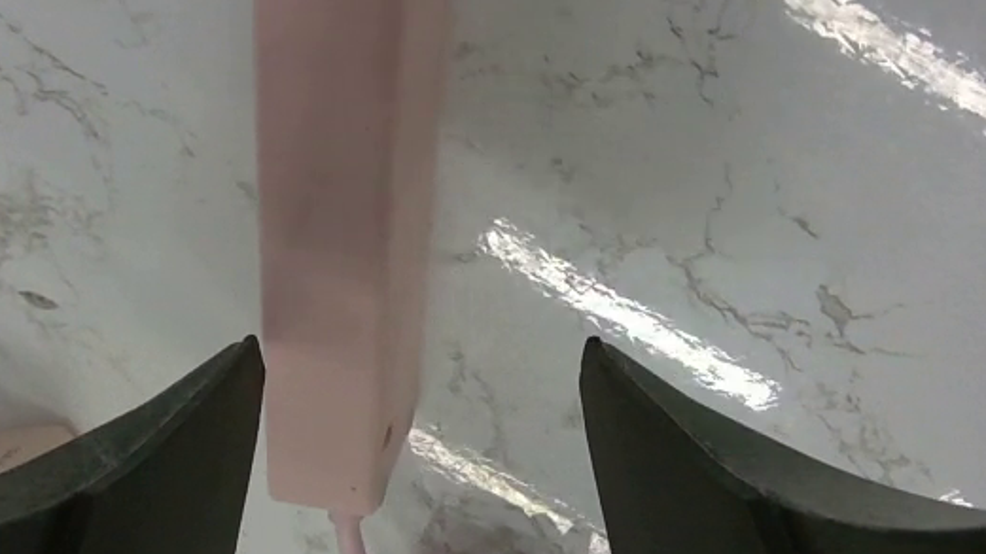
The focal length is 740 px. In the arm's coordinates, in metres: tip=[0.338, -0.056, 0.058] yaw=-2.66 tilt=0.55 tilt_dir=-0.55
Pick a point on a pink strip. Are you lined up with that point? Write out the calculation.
Pink strip: at (349, 140)
Going straight down, the gripper lands at: (474, 270)
Gap right in the image ~ -0.014 m
Gap up in the image ~ 0.043 m
Image right, in the arm's axes = (cos(yaw), sin(yaw)) = (cos(-2.66), sin(-2.66)) = (-0.886, -0.463)
Image up, in the arm's axes = (-sin(yaw), cos(yaw)) = (0.463, -0.886)
Move = gap right * image right + gap up * image up = -0.014 * (-0.886, -0.463) + 0.043 * (0.463, -0.886) = (0.032, -0.032) m
Goal = tip + move = (0.338, -0.056) + (0.032, -0.032) = (0.370, -0.088) m
Length of the move = sqrt(0.032**2 + (-0.032)**2) = 0.045 m
Lined up (within 0.02 m)? 0.045 >= 0.02, so no
